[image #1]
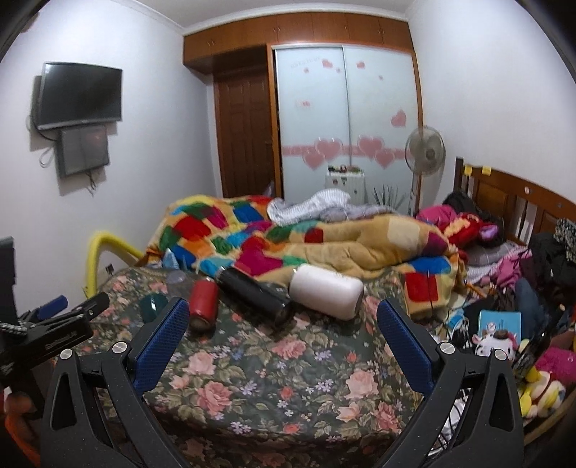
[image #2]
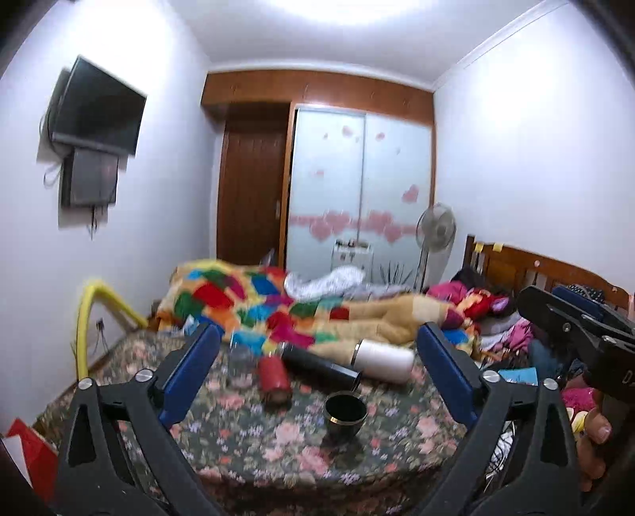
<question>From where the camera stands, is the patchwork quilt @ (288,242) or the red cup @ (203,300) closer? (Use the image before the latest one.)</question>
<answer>the red cup</answer>
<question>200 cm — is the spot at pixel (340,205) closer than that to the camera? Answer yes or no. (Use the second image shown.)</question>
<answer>no</answer>
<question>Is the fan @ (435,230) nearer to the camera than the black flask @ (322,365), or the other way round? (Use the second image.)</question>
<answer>the black flask</answer>
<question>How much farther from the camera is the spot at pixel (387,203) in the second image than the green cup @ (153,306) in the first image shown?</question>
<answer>197.8 cm</answer>
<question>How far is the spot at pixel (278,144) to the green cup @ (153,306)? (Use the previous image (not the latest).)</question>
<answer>203.9 cm</answer>
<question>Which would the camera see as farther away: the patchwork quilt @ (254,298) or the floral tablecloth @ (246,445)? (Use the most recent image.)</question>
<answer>the patchwork quilt</answer>
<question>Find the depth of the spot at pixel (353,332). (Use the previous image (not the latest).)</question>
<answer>37.4 cm</answer>
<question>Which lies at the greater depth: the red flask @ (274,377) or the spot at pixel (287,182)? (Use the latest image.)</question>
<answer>the spot at pixel (287,182)</answer>
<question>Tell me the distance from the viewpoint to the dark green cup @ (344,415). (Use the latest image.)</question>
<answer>36.7 cm</answer>
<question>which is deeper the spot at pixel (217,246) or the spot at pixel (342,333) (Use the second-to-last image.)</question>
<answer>the spot at pixel (217,246)</answer>
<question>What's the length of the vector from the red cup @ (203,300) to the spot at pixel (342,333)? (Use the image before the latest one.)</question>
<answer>27.5 cm</answer>
